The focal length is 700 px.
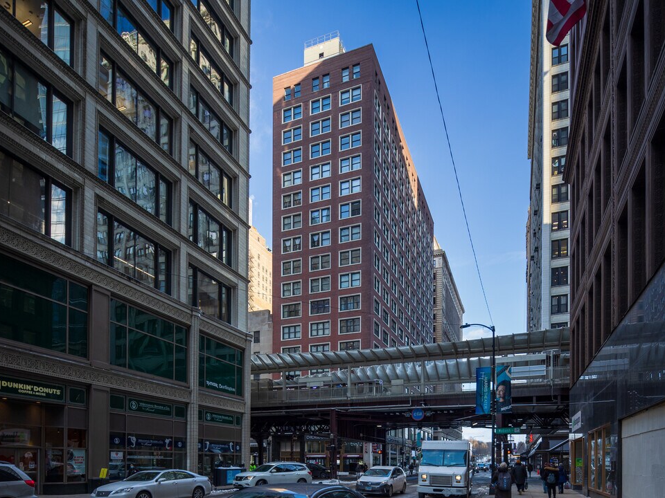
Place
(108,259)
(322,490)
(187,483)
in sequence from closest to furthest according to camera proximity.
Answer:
(322,490), (187,483), (108,259)

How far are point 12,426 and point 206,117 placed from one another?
2259 cm

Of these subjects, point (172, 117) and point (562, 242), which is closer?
point (172, 117)

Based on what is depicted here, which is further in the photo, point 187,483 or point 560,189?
point 560,189

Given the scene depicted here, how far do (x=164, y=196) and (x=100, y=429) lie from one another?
12796 millimetres

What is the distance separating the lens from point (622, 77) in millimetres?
22218

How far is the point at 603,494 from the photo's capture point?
25.0 metres

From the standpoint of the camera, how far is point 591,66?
30.1 m

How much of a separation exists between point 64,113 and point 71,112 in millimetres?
456

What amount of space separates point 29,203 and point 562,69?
63.3 metres

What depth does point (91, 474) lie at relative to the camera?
27.0m

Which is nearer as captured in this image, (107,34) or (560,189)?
(107,34)

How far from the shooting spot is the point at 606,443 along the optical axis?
24064mm

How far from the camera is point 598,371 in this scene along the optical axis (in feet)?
85.8

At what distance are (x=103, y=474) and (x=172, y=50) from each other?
70.8ft

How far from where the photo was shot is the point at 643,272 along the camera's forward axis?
19792 millimetres

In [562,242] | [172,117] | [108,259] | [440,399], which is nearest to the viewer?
[108,259]

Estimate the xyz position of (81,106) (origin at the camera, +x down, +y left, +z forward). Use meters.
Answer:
(-5.83, 10.29, 28.55)

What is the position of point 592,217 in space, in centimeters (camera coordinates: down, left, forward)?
(-139, -1149, 3101)

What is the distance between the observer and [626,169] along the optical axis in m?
20.5

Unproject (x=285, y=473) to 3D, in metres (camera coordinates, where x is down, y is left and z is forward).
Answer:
(11.09, 2.34, 34.48)

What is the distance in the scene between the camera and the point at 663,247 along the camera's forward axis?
17.0 metres

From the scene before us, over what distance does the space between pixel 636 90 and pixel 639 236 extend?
4.14 metres
